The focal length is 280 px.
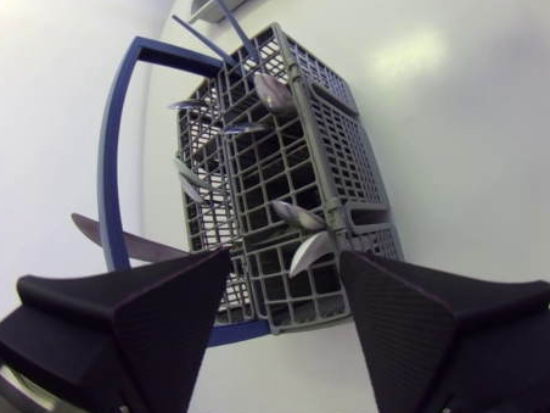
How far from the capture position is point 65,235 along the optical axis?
0.47 metres

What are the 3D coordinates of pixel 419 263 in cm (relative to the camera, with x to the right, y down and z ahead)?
(12.8, 5.3, 22.0)

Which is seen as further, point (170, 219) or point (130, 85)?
point (130, 85)

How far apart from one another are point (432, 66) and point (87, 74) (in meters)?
0.75

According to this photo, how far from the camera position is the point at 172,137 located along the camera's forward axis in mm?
521

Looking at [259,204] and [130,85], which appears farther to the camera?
[130,85]

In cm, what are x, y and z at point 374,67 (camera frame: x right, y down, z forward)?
(10.4, -14.4, 24.9)

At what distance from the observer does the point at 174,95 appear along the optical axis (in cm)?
53.4

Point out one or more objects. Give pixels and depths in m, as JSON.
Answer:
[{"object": "basket", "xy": [271, 172], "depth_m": 0.181}, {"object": "spoon", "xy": [303, 221], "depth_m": 0.132}]

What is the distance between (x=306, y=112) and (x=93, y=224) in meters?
0.15

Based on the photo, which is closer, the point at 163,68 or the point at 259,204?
the point at 259,204

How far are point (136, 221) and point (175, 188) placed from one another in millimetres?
199

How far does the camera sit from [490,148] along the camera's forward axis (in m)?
0.18

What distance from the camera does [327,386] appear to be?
0.891ft

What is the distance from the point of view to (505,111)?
16.5cm

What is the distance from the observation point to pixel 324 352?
27.9cm

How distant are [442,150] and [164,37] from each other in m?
0.76

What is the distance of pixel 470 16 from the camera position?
0.17 metres
